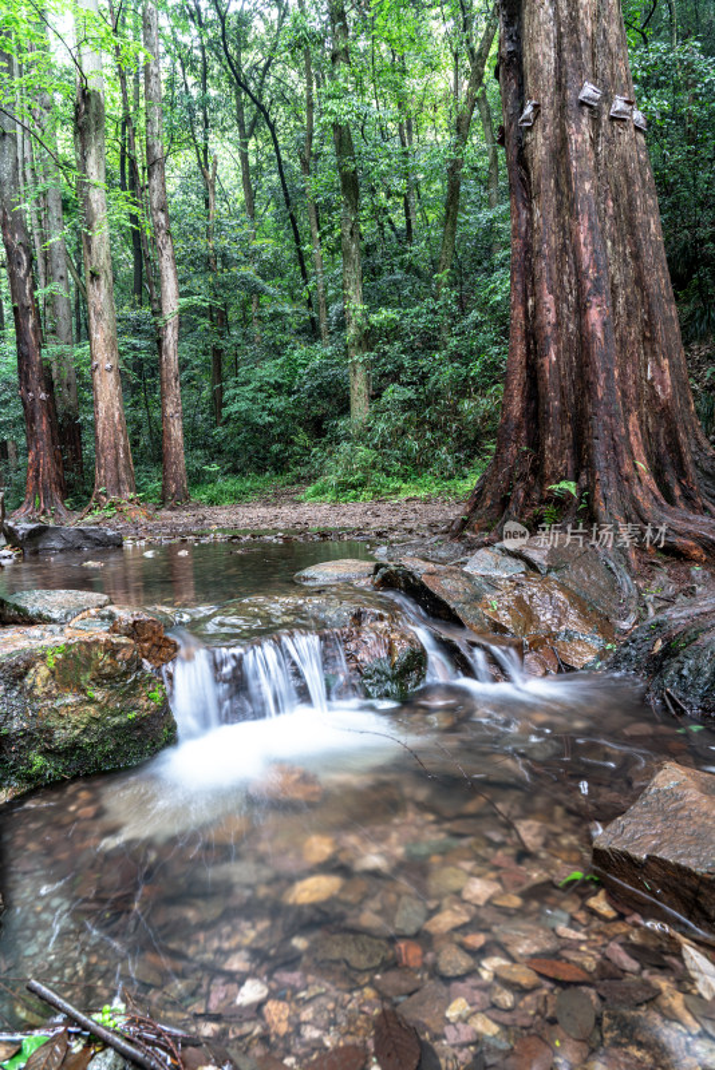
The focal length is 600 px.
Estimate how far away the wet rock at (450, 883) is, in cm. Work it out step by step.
Opposite edges: (427, 880), (468, 880)
Actual span ≈ 16.4 cm
Span in the image = 468 − 427 = 41 px
Distance = focal length × actual span ÷ span in the image = 600 × 16.4 ÷ 41 = 240.0 cm
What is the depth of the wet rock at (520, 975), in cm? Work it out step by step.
Opposite edges: (494, 971), (541, 981)
Actual span ≈ 15.3 cm
Span in the image = √((541 − 494)² + (981 − 971)²) = 48 px
Distance = focal length × actual span ÷ span in the image = 600 × 15.3 ÷ 48 = 191.2 cm
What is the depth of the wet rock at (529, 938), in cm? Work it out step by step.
Opposite edges: (499, 943), (553, 933)
Actual span ≈ 18.8 cm
Span in the image = √((553 − 499)² + (943 − 933)²) = 55 px
Distance = focal length × actual span ÷ span in the image = 600 × 18.8 ÷ 55 = 205.1 cm
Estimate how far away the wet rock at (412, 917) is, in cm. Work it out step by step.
Opposite edges: (406, 894), (406, 936)
Actual span ≈ 15.7 cm
Span in the image = 936 − 894 = 42 px
Distance = focal length × actual span ÷ span in the image = 600 × 15.7 ÷ 42 = 224.3 cm
